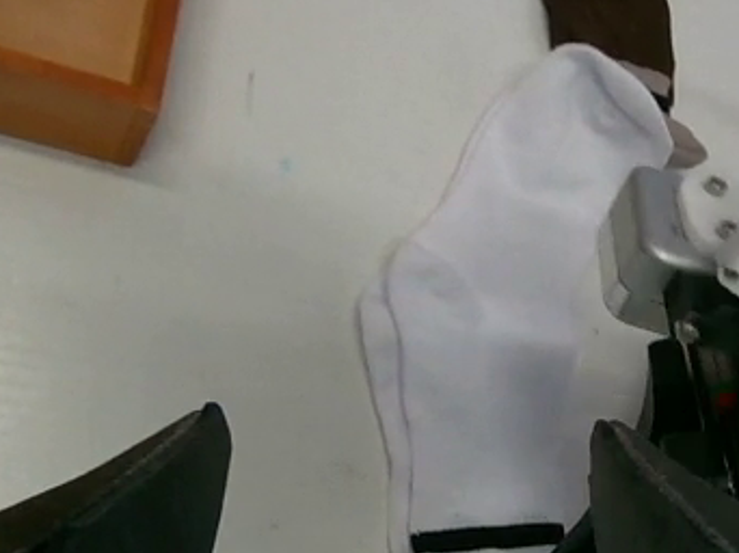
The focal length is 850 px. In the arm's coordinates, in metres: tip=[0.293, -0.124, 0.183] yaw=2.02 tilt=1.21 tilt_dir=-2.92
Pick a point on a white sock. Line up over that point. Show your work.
White sock: pixel (474, 329)
Spot straight below the gripper: (172, 495)
Gap right in the image ~ 0.116 m
Gap up in the image ~ 0.075 m
Image right, in the arm's axes = (cos(yaw), sin(yaw)) = (cos(2.02), sin(2.02)) = (-0.434, 0.901)
Image up, in the arm's axes = (-sin(yaw), cos(yaw)) = (-0.901, -0.434)
Move = gap right * image right + gap up * image up = 0.116 * (-0.434, 0.901) + 0.075 * (-0.901, -0.434) = (-0.118, 0.072) m
Target = tip + move = (0.293, -0.124) + (-0.118, 0.072) = (0.175, -0.052) m
Length of the move = sqrt((-0.118)**2 + 0.072**2) = 0.138 m
Lined up before moving (within 0.02 m)? 0.138 >= 0.02, so no
